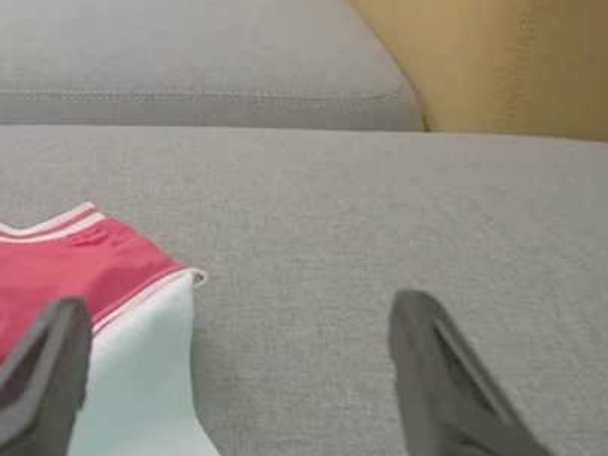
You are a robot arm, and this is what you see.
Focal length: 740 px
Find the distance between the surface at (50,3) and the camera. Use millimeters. About 811 millimeters.
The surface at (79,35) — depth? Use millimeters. The camera is 731 millimeters from the surface at (79,35).
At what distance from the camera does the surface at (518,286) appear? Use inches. Maybe 13.1 inches.
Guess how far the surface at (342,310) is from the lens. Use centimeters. Maybe 30.0 centimeters.
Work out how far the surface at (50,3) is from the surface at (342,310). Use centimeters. About 65.5 centimeters, straight-line.
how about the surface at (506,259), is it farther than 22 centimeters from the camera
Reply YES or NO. YES
